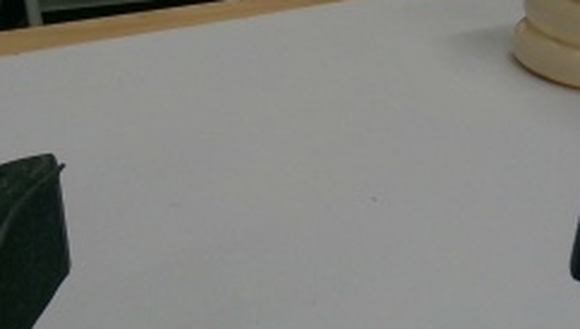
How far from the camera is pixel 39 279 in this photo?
7.7cm

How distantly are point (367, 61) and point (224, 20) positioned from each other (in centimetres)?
14.2

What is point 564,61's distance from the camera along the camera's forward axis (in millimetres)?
402

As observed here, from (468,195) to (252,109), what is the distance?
14.7 centimetres

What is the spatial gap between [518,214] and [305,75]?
18.4cm

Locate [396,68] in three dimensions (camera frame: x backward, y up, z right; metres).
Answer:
(-0.423, 0.078, 0.086)

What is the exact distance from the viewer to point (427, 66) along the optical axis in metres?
0.431

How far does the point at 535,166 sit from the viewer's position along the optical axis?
32.5 cm

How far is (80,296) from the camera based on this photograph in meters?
0.214

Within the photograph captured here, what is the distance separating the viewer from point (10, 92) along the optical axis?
338 millimetres

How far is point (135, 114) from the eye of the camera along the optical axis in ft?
1.088

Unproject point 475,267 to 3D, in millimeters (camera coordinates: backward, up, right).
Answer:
(-251, -49, 88)

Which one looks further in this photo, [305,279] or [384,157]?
[384,157]

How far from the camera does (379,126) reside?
1.143ft

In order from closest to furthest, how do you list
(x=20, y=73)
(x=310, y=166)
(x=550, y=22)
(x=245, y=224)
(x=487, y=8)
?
(x=245, y=224) → (x=310, y=166) → (x=20, y=73) → (x=550, y=22) → (x=487, y=8)

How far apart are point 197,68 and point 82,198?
161mm

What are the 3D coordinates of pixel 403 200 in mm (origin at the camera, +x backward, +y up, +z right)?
(-287, -20, 62)

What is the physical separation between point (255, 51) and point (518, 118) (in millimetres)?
206

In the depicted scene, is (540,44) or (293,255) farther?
(540,44)

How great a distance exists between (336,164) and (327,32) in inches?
8.05

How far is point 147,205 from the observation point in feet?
0.864

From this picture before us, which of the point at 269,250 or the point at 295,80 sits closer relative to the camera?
the point at 269,250

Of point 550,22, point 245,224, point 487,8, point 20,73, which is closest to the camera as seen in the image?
point 245,224
